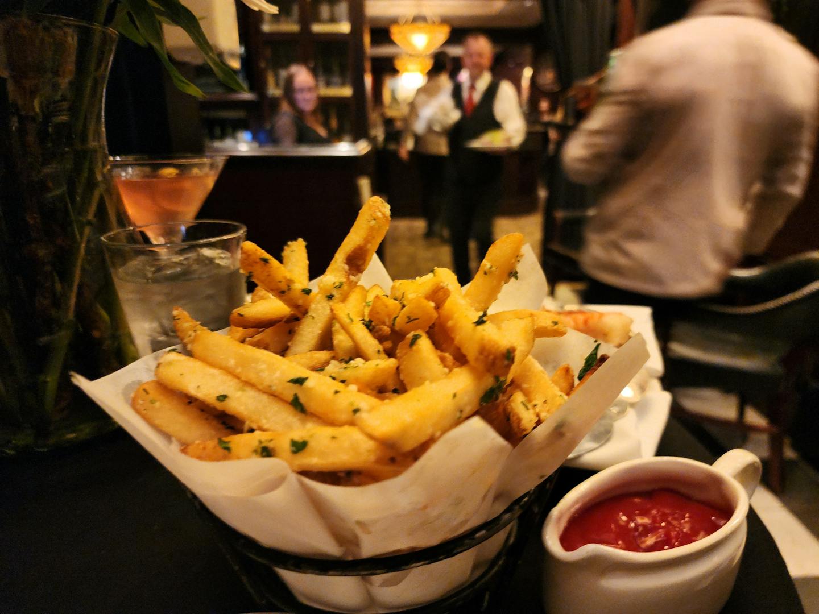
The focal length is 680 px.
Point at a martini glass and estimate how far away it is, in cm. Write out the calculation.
Position in the image: (164, 188)
Edge pixels: (120, 196), (218, 176)
Apparent size = sqrt((218 - 120)^2 + (196 - 176)^2) = 100 px
Physical size: about 8.3 cm
Depth = focal length * physical size / apparent size = 680 * 8.3 / 100 = 56.4 cm
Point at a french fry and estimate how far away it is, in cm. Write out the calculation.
Position in the image: (306, 449)
Edge pixels: (185, 446), (411, 457)
Apparent size = sqrt((411 - 185)^2 + (457 - 446)^2) = 226 px
Physical size: about 9.5 cm
Depth = focal length * physical size / apparent size = 680 * 9.5 / 226 = 28.6 cm
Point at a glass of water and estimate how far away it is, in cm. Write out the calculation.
Position in the image: (175, 277)
Edge pixels: (119, 295), (239, 254)
Apparent size = sqrt((239 - 119)^2 + (295 - 254)^2) = 127 px
Physical size: about 8.1 cm
Depth = focal length * physical size / apparent size = 680 * 8.1 / 127 = 43.4 cm
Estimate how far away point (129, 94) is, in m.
0.743
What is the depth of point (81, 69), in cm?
39.5
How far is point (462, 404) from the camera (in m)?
0.293
